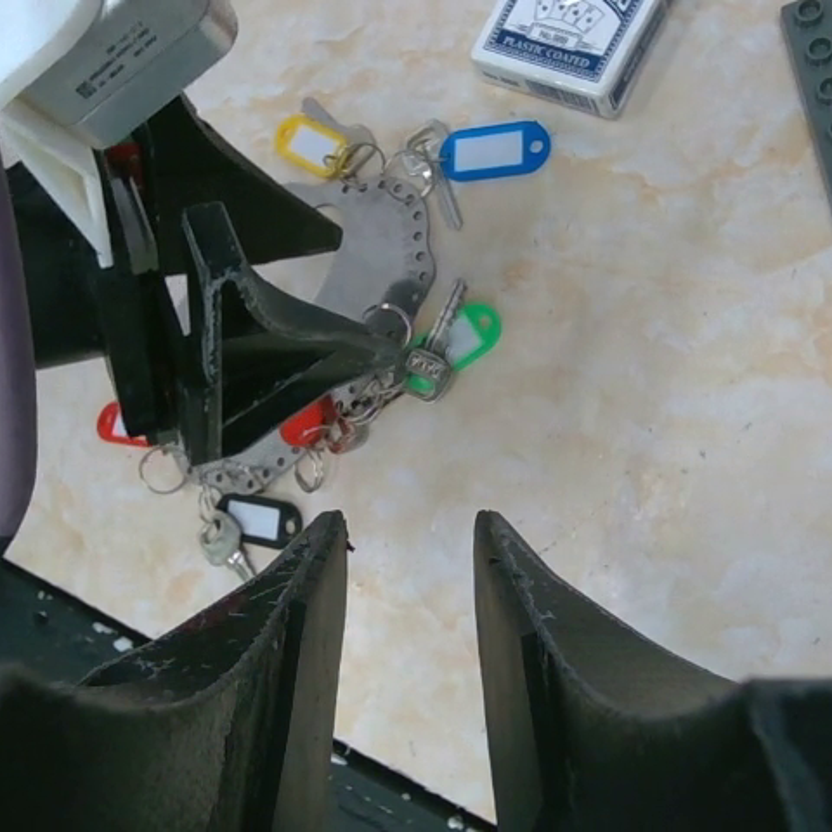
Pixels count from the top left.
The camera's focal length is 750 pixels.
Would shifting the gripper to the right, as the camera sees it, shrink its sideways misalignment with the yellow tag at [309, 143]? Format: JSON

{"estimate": "no"}

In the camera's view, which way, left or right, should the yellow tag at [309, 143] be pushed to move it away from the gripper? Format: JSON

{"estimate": "left"}

